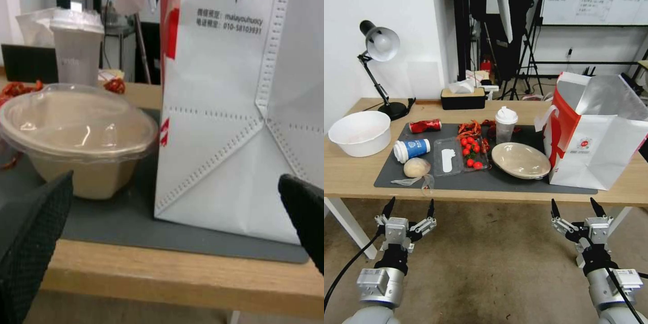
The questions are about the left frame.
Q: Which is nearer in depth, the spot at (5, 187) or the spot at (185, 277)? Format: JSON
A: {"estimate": "spot at (185, 277)"}
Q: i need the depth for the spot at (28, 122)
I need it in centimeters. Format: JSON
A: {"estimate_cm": 33.6}
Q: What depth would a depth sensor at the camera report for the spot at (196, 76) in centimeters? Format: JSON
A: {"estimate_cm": 23.4}
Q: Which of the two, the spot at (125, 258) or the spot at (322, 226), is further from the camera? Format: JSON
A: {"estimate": "spot at (125, 258)"}
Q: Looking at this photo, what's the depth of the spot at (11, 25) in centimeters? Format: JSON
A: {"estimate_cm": 74.5}
